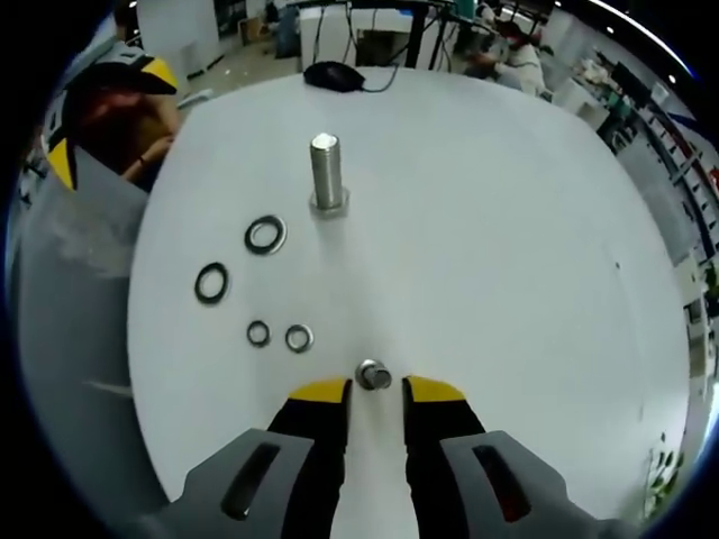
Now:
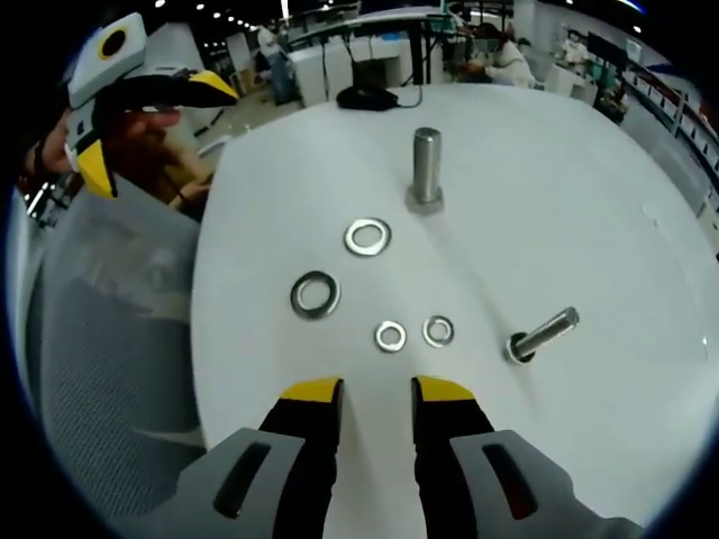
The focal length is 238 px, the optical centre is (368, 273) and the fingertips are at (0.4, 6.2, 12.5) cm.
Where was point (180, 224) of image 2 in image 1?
[129, 194]
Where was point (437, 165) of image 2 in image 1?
[336, 174]
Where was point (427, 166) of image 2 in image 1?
[324, 175]
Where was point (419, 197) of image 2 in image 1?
[318, 202]
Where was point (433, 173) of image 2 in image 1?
[332, 181]
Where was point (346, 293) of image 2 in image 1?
[236, 286]
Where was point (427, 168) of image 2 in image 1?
[324, 177]
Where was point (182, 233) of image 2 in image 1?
[130, 201]
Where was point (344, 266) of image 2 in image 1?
[240, 260]
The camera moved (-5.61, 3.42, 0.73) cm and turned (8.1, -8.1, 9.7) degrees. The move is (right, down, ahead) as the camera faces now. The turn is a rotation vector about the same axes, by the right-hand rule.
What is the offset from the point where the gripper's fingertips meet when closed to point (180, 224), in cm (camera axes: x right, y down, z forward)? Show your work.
Same point in image 1: (129, 194)
Lens distortion: too large to triangulate
Estimated depth ≈ 20.6 cm
Right of the camera ≈ -21.6 cm
Down from the camera ≈ -5.7 cm
From the fingertips = (right, down, depth) - fingertips = (-21.6, -5.7, 20.6) - (0.4, 6.2, 12.5) = (-22.0, -11.9, 8.1) cm
Would the fingertips close on that exact spot? no
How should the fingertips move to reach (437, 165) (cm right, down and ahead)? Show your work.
Same point in image 1: (336, 174)
Lens distortion: too large to triangulate
Estimated depth ≈ 15.1 cm
Right of the camera ≈ 4.9 cm
Down from the camera ≈ -7.7 cm
From the fingertips = (right, down, depth) - fingertips = (4.9, -7.7, 15.1) - (0.4, 6.2, 12.5) = (4.5, -13.9, 2.6) cm
Would the fingertips close on that exact spot? no
